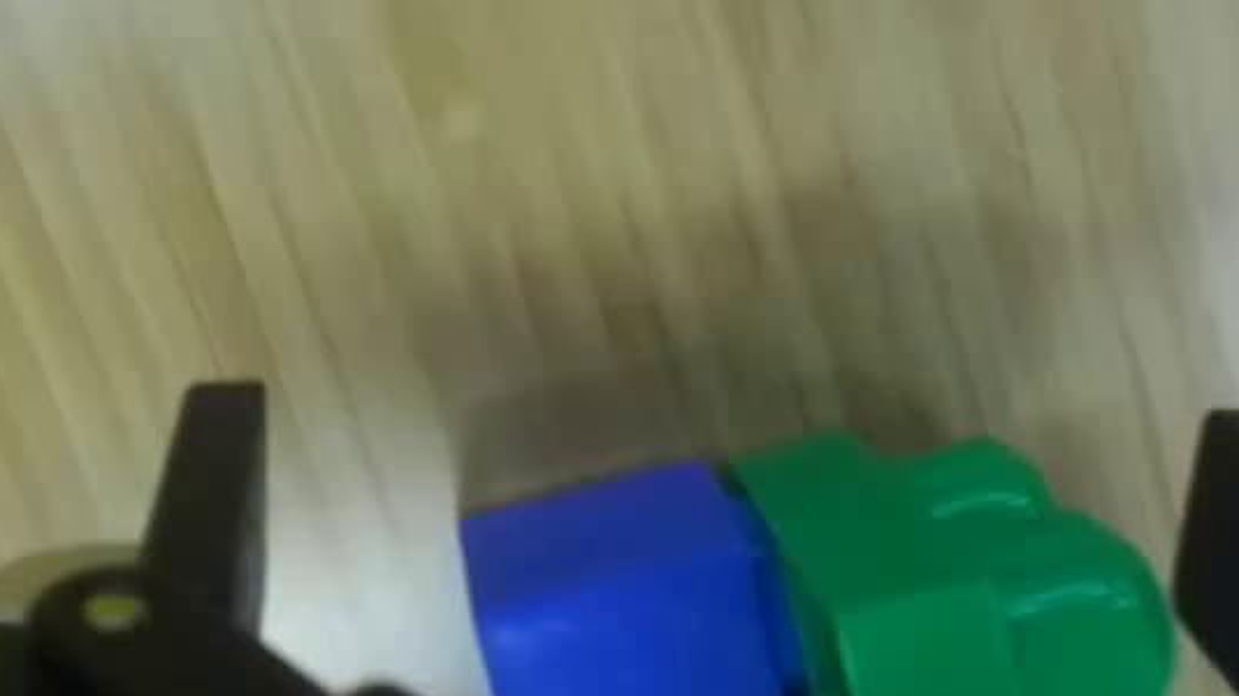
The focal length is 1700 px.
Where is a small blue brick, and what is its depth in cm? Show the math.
Pixel: (622, 569)
Edges: (492, 681), (783, 632)
Size in the image = √((783 - 492)² + (681 - 632)²) = 295 px
True size ≈ 3.4 cm
Distance from the camera = focal length × true size / size in the image = 1700 × 3.4 / 295 = 19.6 cm
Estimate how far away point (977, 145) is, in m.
0.235
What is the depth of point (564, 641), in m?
0.194
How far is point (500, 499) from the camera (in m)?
0.247
